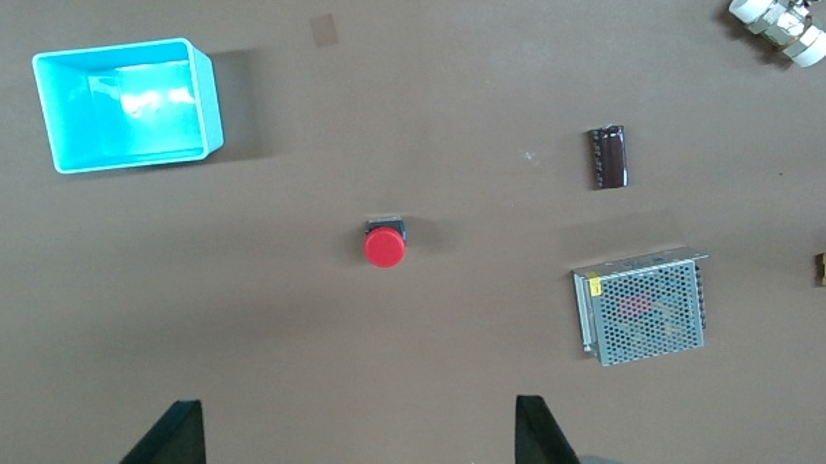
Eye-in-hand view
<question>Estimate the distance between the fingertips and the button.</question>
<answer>33.2 cm</answer>
